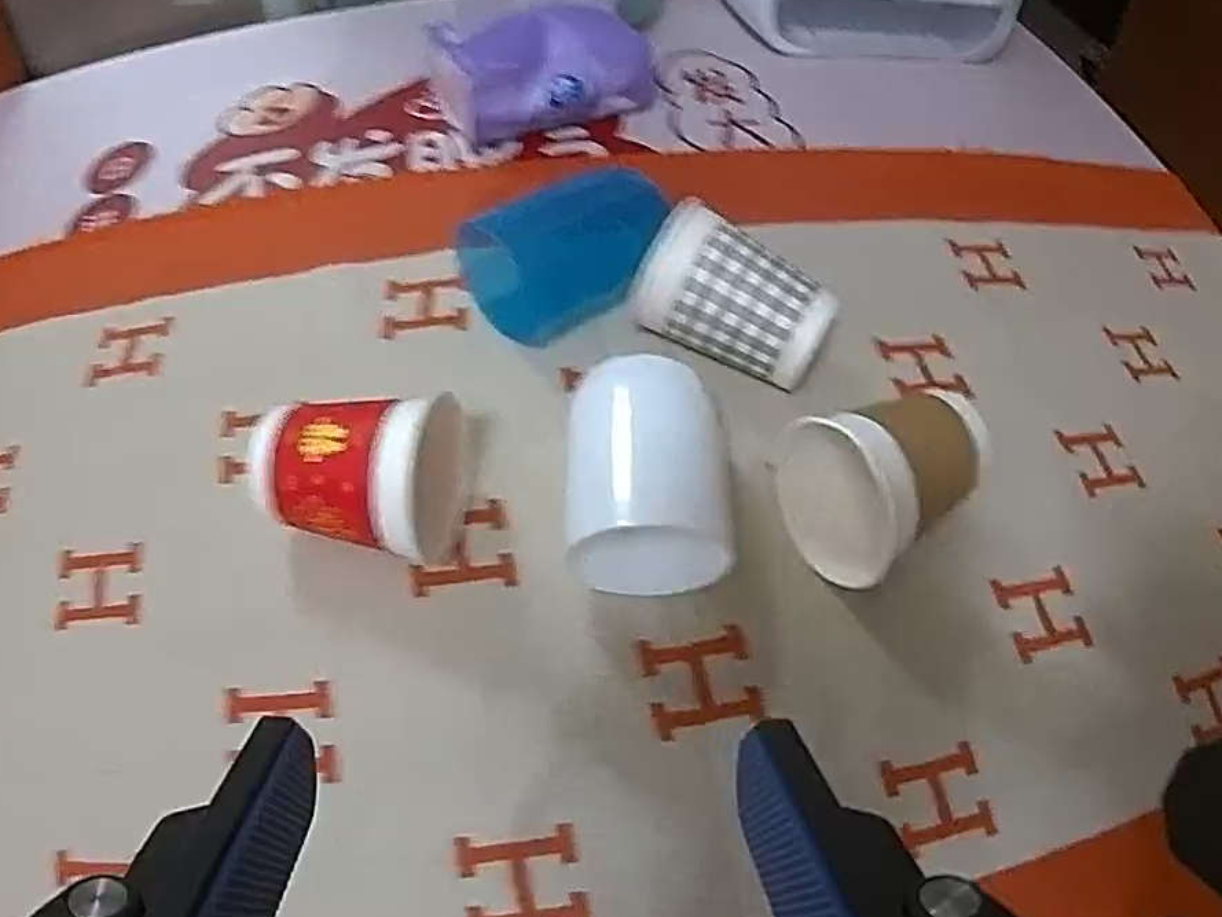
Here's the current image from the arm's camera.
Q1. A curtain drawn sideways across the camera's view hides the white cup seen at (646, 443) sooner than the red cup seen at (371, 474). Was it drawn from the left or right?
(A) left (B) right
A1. B

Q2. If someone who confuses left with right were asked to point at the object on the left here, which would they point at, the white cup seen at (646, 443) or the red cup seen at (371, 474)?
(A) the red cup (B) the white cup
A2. B

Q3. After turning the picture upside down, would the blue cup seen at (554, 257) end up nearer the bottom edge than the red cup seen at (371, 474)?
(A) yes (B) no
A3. A

